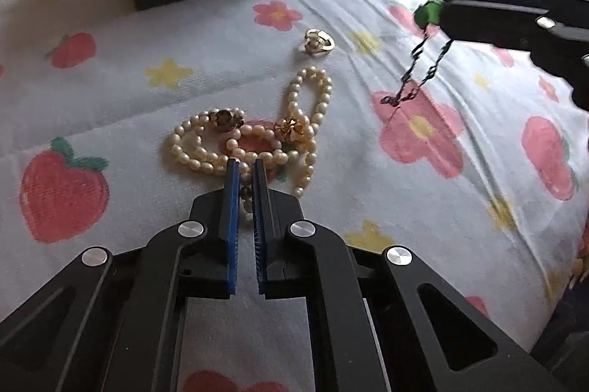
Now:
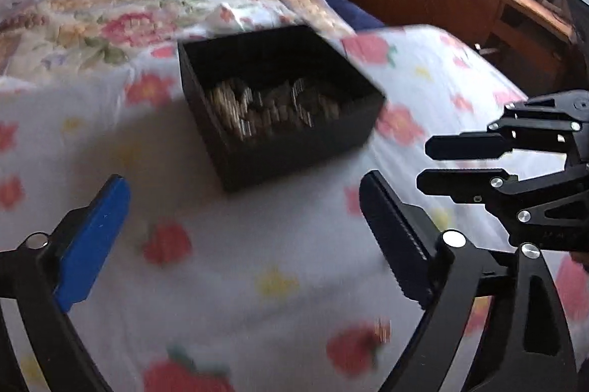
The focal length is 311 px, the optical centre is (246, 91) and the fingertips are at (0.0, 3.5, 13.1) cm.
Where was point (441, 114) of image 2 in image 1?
out of view
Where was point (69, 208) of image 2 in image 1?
out of view
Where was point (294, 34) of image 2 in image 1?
out of view
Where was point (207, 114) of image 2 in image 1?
out of view
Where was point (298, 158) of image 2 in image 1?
out of view
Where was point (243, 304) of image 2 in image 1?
[132, 90]
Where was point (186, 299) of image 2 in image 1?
[78, 91]
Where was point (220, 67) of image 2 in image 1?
out of view
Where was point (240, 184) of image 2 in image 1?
[149, 1]
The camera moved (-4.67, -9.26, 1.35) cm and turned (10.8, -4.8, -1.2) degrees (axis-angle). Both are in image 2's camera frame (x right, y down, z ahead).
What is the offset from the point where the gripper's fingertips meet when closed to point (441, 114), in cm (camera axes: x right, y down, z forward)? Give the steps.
Match in image 1: out of view, so can't triangulate
Estimated depth ≈ 28.1 cm
Right of the camera ≈ 20.6 cm
Down from the camera ≈ 2.4 cm
From the fingertips = (right, down, depth) - fingertips = (20.6, 2.4, 28.1) - (0.0, 3.5, 13.1) = (20.6, -1.1, 15.0) cm
Between the fingers? no
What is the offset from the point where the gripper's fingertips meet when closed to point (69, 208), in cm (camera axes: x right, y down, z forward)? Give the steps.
Match in image 1: out of view, so can't triangulate
Estimated depth ≈ 18.8 cm
Right of the camera ≈ -12.8 cm
Down from the camera ≈ 8.5 cm
From the fingertips = (right, down, depth) - fingertips = (-12.8, 8.5, 18.8) - (0.0, 3.5, 13.1) = (-12.8, 5.0, 5.7) cm
Between the fingers? no
